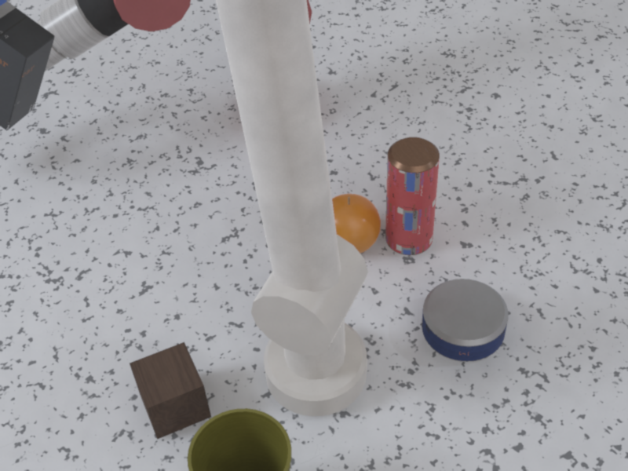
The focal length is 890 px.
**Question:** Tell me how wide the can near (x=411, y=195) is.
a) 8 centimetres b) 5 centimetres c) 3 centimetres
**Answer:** b)

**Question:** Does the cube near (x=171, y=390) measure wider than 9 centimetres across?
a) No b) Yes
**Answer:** a)

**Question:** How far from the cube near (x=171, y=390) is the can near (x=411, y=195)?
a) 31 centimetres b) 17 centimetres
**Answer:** a)

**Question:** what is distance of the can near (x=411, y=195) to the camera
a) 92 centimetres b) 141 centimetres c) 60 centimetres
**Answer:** a)

